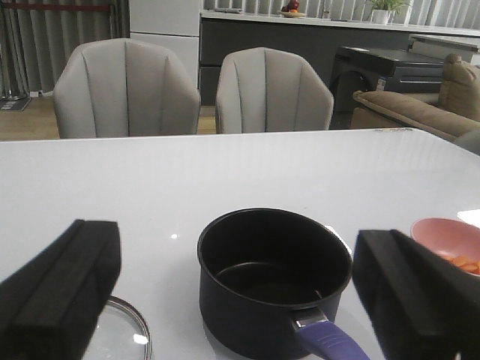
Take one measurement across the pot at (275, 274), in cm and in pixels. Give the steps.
Actual size ≈ 14.9 cm
Opposite edges: (200, 284), (347, 284)
Size in the image = 347 - 200 = 147 px
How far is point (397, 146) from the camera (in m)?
0.991
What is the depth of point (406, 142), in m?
1.023
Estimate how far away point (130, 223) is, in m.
0.582
